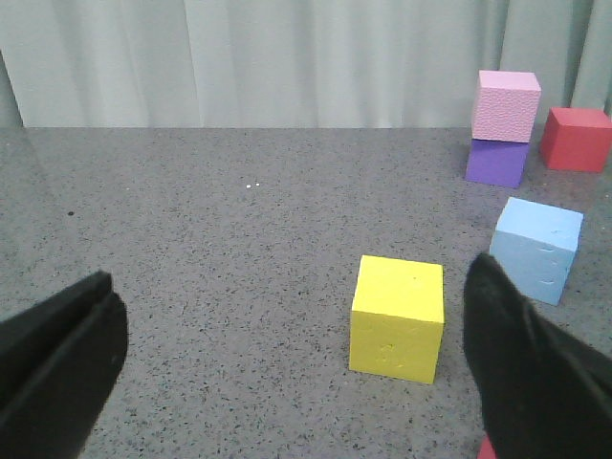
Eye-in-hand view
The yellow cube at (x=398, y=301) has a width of 5.8 cm.
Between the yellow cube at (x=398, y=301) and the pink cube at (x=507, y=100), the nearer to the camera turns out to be the yellow cube.
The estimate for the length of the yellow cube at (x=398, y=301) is 8.3 cm.
